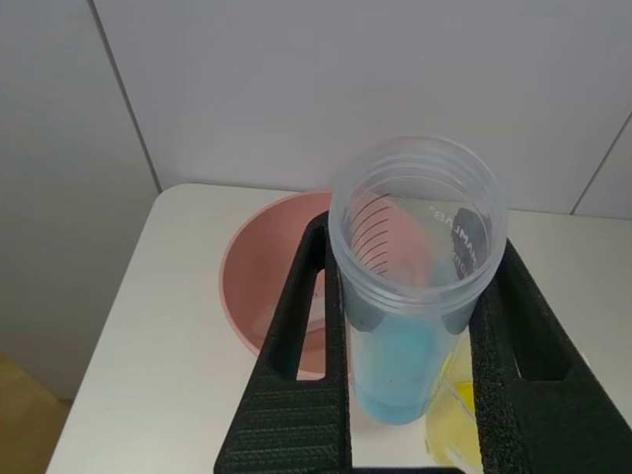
Does the gap between the lens and the spot at (523, 258) exceed 200 millimetres? Reply YES or NO.
Answer:
YES.
How far away does the spot at (27, 318) sit from the point where this was shot?
Answer:
About 792 millimetres from the camera.
Q: distance between the spot at (239, 276) and the spot at (124, 161)?
Answer:
Roughly 191 millimetres.
Identify whichever of the spot at (121, 205) and the spot at (239, 276) lies farther from the camera.
Answer:
I'd go with the spot at (121, 205).
Compute the norm of the vector from the spot at (27, 318) to the spot at (33, 420).
Answer:
Roughly 476 millimetres in a straight line.
Find the real distance, not the image one, between the spot at (121, 205) and the spot at (523, 258).
Answer:
I get 399 millimetres.
